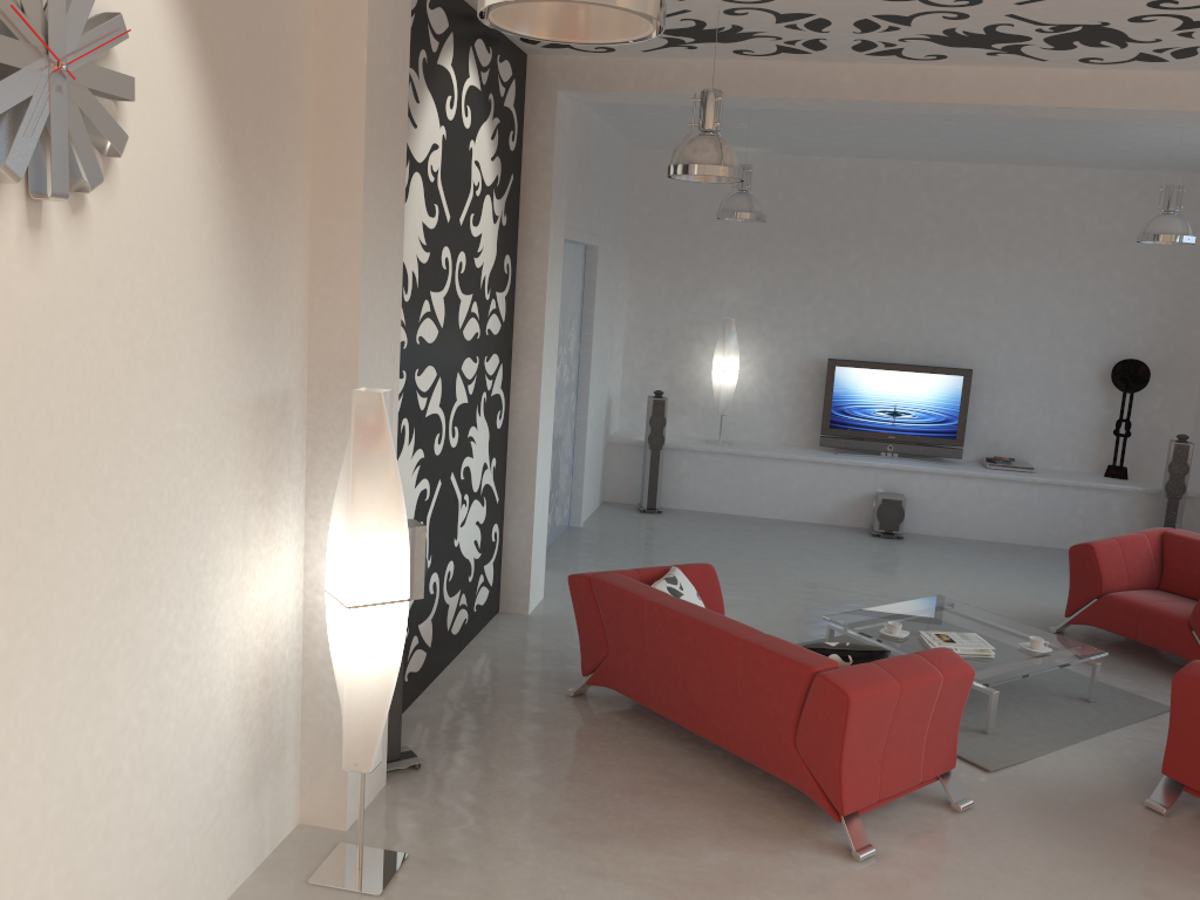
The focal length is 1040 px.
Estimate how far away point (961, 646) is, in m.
5.82
